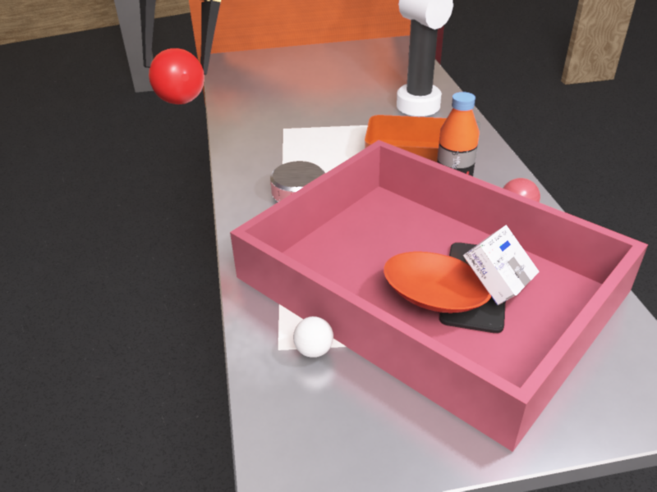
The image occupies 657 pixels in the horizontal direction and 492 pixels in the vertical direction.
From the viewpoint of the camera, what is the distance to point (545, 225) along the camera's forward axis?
0.799 metres

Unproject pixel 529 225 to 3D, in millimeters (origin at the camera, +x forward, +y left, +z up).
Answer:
(816, -264, 26)

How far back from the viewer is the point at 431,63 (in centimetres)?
112.1

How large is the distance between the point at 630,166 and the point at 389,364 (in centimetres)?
194.1

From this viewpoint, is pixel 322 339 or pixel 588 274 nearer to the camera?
pixel 322 339

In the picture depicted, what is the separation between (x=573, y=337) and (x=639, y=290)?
1.292 metres

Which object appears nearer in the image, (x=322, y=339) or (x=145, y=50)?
(x=322, y=339)

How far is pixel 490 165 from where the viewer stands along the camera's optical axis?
1.024 m

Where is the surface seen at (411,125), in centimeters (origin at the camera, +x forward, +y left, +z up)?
(106.4, -14.3, 20.8)

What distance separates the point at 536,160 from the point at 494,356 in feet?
5.816

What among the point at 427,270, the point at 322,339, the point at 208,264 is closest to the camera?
the point at 322,339

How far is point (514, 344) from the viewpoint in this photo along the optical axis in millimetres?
709

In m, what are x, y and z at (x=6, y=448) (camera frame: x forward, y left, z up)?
(1.391, 0.723, -0.456)

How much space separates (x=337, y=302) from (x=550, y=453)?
0.861ft

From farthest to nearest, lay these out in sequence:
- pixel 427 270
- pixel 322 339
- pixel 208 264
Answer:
pixel 208 264
pixel 427 270
pixel 322 339

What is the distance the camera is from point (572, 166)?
2.267 m

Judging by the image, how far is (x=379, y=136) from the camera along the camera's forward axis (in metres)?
1.087

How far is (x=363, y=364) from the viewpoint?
698 millimetres

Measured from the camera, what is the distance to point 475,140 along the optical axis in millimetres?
860

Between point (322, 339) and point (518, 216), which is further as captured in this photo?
point (518, 216)

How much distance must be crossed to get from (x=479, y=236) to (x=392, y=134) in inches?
11.72

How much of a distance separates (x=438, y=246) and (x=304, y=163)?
0.847 feet

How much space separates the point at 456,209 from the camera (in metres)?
0.888
